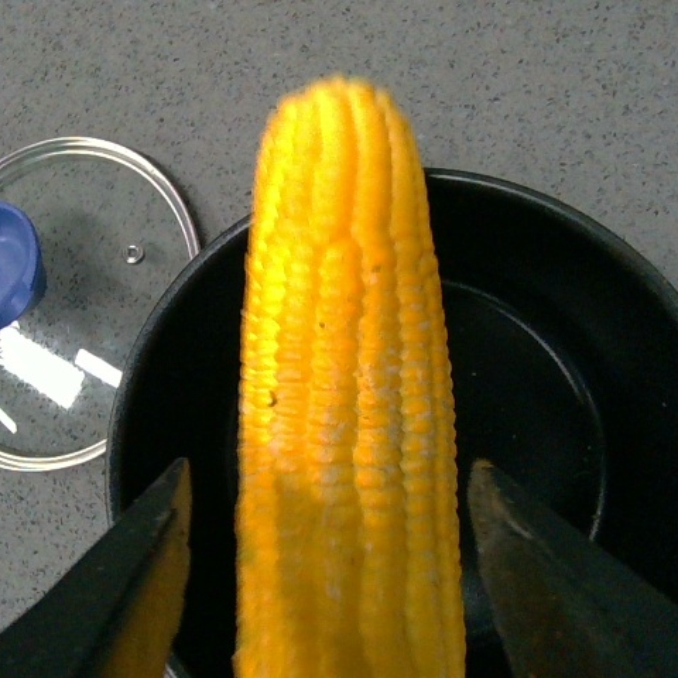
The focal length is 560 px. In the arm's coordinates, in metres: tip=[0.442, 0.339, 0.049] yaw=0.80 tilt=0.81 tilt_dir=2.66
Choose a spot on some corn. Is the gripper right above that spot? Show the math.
Corn: pixel (349, 558)
Spot straight below the gripper: (329, 473)
Offset right in the image ≈ 0.004 m
Offset up in the image ≈ -0.016 m
Image right, in the arm's axes = (cos(yaw), sin(yaw)) = (cos(0.80), sin(0.80)) = (0.697, 0.717)
Image up, in the arm's axes = (-sin(yaw), cos(yaw)) = (-0.717, 0.697)
Move = offset right × image right + offset up × image up = 0.004 × (0.697, 0.717) + (-0.016) × (-0.717, 0.697) = (0.014, -0.008) m
Target = tip + move = (0.442, 0.339) + (0.014, -0.008) = (0.456, 0.331) m
Distance to move = √(0.014² + (-0.008)²) = 0.016 m
Lined up (within 0.02 m)? 0.016 < 0.02, so yes
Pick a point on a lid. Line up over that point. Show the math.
Lid: pixel (72, 218)
Spot straight below the gripper: (329, 473)
Offset right in the image ≈ -0.154 m
Offset up in the image ≈ 0.130 m
Image right, in the arm's axes = (cos(yaw), sin(yaw)) = (cos(0.80), sin(0.80)) = (0.697, 0.717)
Image up, in the arm's axes = (-sin(yaw), cos(yaw)) = (-0.717, 0.697)
Move = offset right × image right + offset up × image up = -0.154 × (0.697, 0.717) + 0.130 × (-0.717, 0.697) = (-0.201, -0.020) m
Target = tip + move = (0.442, 0.339) + (-0.201, -0.020) = (0.241, 0.319) m
Distance to move = √((-0.201)² + (-0.020)²) = 0.202 m
Lined up already (within 0.02 m)? 0.202 ≥ 0.02, so no
